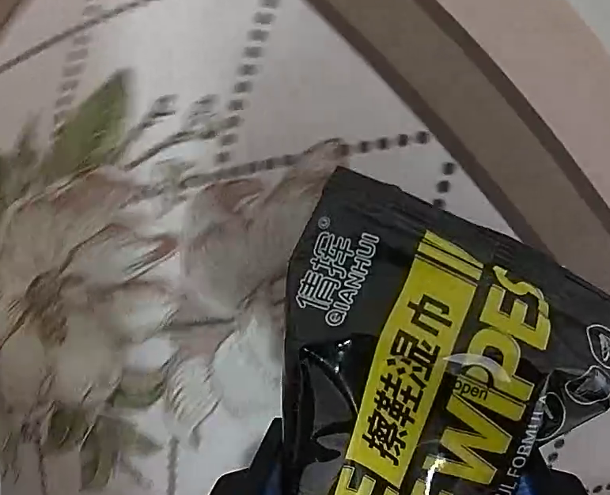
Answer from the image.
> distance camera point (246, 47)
7.6 centimetres
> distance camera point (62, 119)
8.3 centimetres
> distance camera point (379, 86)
7.3 centimetres
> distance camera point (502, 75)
6.9 centimetres
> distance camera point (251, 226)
7.9 centimetres
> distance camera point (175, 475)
8.9 centimetres
